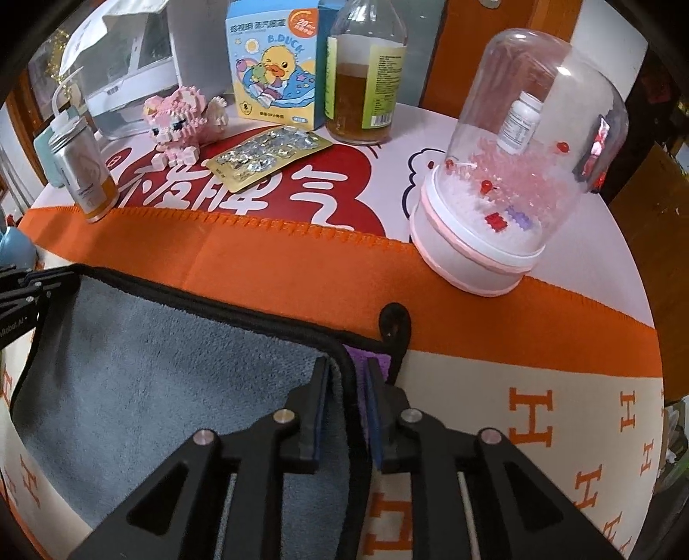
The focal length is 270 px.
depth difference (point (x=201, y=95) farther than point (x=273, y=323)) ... 3.3 cm
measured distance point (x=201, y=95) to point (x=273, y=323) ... 23.6 cm
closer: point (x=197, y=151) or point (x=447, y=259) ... Point (x=447, y=259)
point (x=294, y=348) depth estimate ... 13.4 cm
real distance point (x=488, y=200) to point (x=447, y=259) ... 4.7 cm
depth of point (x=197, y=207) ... 19.2 cm
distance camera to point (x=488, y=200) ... 13.2 cm
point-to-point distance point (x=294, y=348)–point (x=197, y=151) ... 23.4 cm
